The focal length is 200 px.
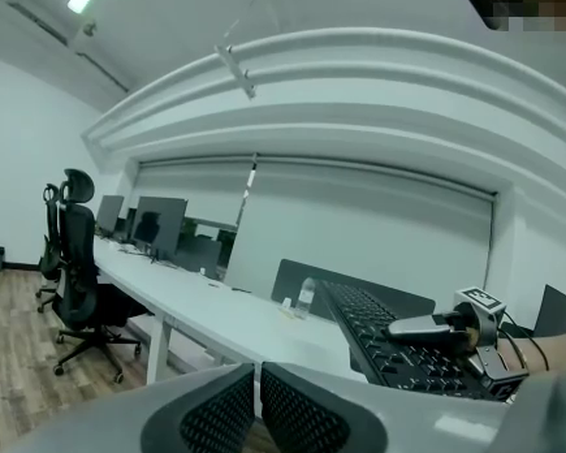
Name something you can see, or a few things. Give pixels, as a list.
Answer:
- keyboard (383, 327)

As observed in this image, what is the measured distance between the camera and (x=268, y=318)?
71.6 cm

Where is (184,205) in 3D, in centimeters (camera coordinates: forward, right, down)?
(117.3, -62.5, -15.4)

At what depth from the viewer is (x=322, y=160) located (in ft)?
4.660

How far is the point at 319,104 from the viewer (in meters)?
1.226

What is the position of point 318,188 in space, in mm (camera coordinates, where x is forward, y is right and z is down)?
(1405, 248, -273)

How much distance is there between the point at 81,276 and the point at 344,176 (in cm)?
173.3

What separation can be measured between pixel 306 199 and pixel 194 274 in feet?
3.050

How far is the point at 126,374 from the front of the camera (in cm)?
80.6

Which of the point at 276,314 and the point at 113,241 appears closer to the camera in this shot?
the point at 276,314

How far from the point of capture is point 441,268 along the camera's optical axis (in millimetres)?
1017

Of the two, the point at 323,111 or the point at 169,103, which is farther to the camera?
the point at 169,103

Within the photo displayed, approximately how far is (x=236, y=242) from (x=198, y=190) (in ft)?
2.339

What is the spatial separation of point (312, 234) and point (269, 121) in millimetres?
924

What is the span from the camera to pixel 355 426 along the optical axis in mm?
41

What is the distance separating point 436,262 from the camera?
103.7cm

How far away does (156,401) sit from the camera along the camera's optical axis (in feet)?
0.151
